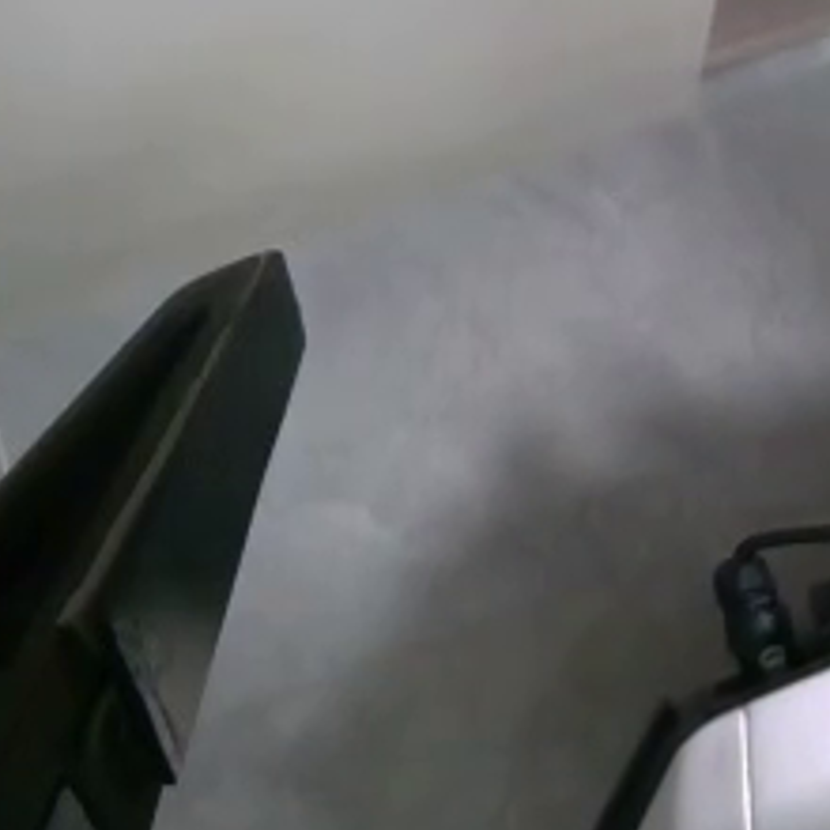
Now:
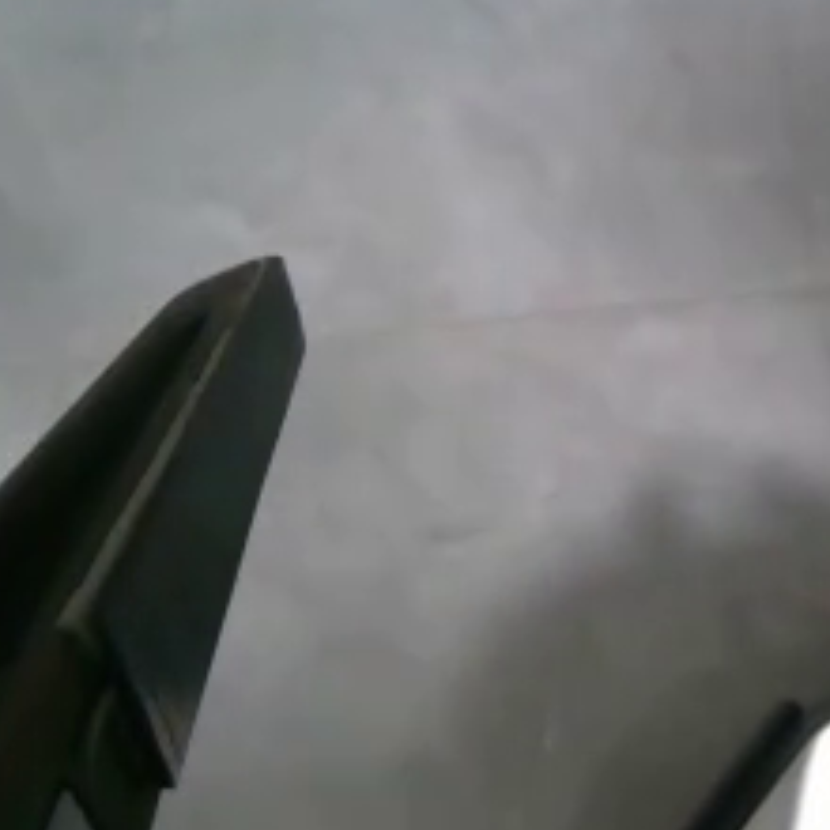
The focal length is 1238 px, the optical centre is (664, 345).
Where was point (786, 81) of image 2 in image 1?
out of view
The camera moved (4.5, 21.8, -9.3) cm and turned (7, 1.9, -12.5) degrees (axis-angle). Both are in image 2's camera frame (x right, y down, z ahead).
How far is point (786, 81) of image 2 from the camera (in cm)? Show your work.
Match in image 1: out of view, so can't triangulate
Depth ≈ 83.1 cm
